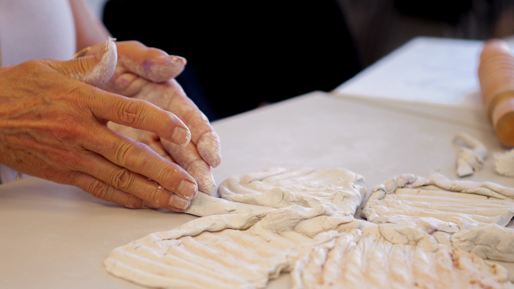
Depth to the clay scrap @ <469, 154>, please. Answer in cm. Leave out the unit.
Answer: 61
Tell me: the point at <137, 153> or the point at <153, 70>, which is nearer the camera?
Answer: point at <137, 153>
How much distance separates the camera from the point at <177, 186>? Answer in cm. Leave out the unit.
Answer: 48
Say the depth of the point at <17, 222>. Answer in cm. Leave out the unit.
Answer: 48
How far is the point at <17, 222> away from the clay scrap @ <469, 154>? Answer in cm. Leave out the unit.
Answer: 51
